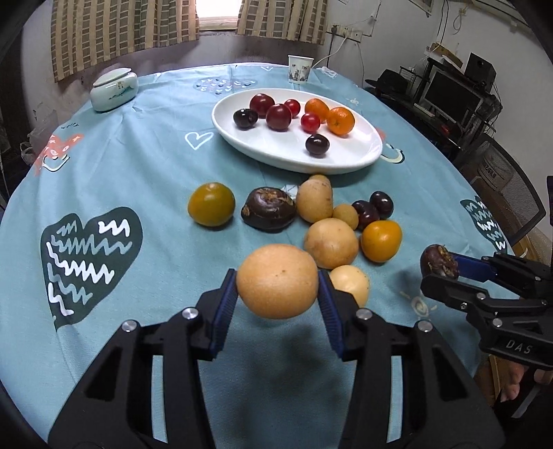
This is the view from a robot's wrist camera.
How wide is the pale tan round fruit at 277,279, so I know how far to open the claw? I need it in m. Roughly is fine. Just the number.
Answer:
0.04
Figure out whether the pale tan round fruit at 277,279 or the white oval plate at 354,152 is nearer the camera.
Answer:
pale tan round fruit
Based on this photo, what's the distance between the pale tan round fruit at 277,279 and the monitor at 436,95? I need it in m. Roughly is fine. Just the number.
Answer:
1.69
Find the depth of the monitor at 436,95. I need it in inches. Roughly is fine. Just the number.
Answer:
39
